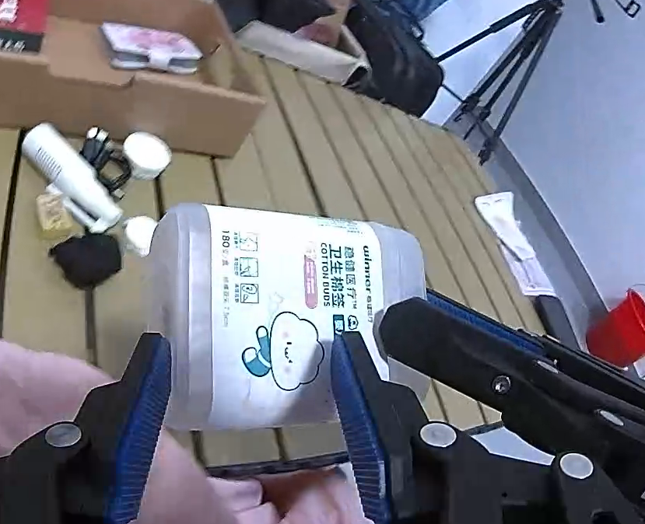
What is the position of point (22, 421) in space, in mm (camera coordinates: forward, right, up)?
(152, -113, -65)

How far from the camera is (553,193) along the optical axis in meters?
2.339

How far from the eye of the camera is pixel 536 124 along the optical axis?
2.394 m

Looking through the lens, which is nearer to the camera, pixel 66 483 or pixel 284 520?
pixel 66 483

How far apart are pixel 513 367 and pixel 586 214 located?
96.97 inches

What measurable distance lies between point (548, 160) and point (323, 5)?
2.125 meters

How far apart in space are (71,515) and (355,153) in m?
0.574

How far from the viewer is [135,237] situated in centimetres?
32.0

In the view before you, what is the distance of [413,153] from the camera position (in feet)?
2.328

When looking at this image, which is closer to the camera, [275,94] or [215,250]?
[215,250]

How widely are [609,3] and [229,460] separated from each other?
272.6 centimetres

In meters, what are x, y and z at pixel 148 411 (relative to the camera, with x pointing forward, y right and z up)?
(0.090, -0.034, -0.031)

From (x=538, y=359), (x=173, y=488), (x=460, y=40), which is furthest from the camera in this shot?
(x=460, y=40)

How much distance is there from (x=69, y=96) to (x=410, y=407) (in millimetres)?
340

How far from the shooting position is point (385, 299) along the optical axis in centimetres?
14.5

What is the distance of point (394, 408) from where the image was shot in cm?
9.2

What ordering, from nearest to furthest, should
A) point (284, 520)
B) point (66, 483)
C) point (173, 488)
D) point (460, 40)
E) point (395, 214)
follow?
point (66, 483) → point (173, 488) → point (284, 520) → point (395, 214) → point (460, 40)

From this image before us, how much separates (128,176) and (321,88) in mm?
406

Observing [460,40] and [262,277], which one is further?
[460,40]

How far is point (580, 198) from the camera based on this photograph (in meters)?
2.214

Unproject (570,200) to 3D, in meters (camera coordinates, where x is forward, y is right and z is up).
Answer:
(2.257, 1.309, 0.291)

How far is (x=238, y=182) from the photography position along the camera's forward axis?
1.426 feet

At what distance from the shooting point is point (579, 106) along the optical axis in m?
2.180
